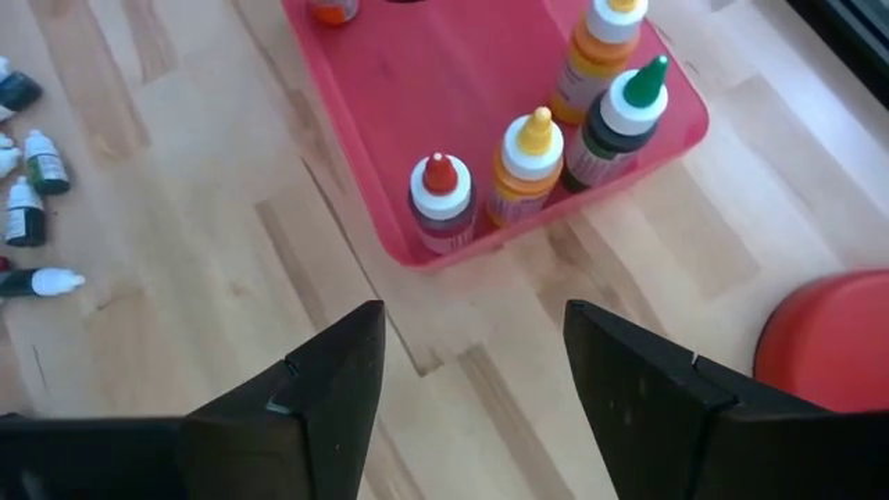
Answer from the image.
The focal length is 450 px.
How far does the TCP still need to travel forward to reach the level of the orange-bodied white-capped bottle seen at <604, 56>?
Approximately 16.3 centimetres.
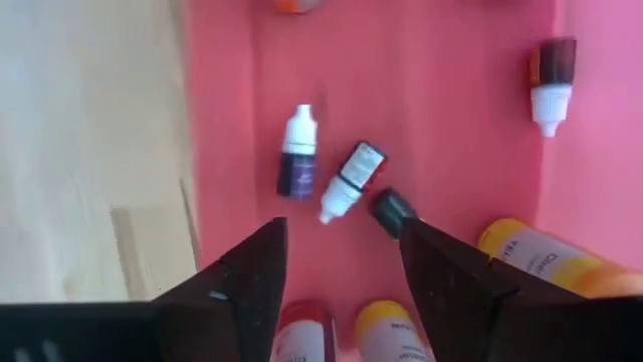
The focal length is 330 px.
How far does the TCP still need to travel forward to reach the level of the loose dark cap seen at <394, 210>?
Approximately 6.8 centimetres.
